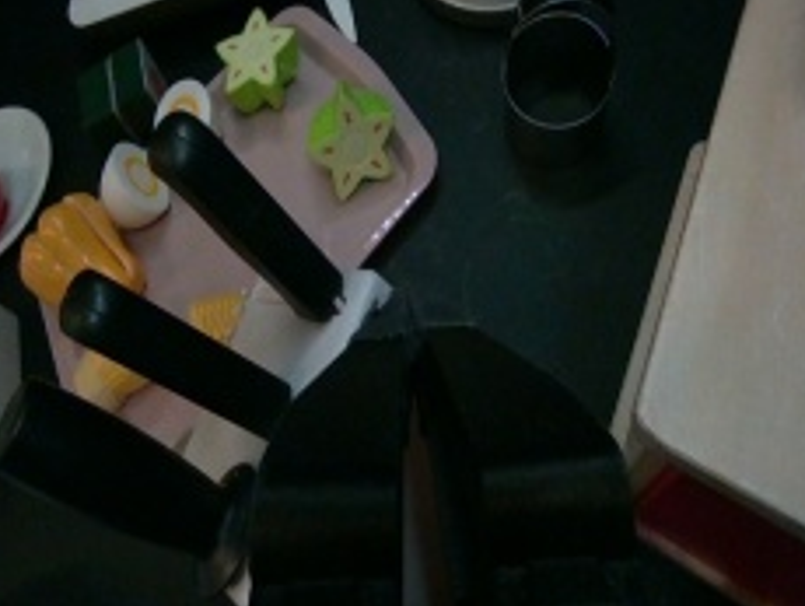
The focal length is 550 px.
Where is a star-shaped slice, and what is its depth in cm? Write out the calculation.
Location: (260, 61)
Edge pixels: (227, 66), (300, 54)
Span in the image = sqrt((300 - 227)^2 + (66 - 54)^2) = 74 px
Actual span ≈ 4.5 cm
Depth = focal length * actual span / span in the image = 550 * 4.5 / 74 = 33.4 cm
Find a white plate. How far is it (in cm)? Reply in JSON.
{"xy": [12, 141], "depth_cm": 39.3}
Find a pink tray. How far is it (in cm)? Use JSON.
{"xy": [183, 260], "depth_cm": 32.6}
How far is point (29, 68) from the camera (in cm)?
43.4
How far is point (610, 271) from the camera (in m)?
0.258
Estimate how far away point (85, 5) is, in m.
0.387
